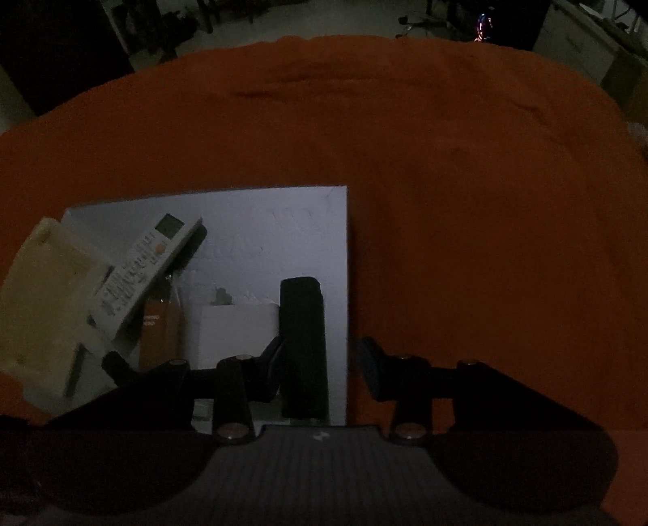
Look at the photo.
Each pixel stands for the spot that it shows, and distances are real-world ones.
A straight line from the spot at pixel (468, 238) to the spot at pixel (501, 98) would be 11 in long.
In this image, the depth of the spot at pixel (319, 53) is roughly 14 in.
The straight-line distance between the spot at pixel (319, 53) and the spot at pixel (541, 166) is 14 in.
The scene depth at the spot at pixel (468, 238) is 9 in.
The spot at pixel (392, 129) appears at a camera distance of 11 in.
